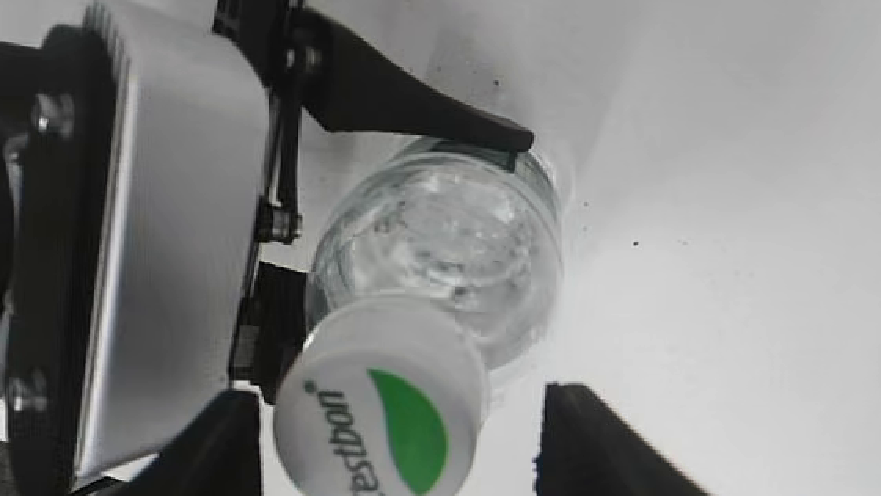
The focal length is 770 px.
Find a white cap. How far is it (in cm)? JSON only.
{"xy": [379, 418], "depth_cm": 11.1}
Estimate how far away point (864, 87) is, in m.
0.243
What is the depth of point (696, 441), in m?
0.291
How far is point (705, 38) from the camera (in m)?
0.246
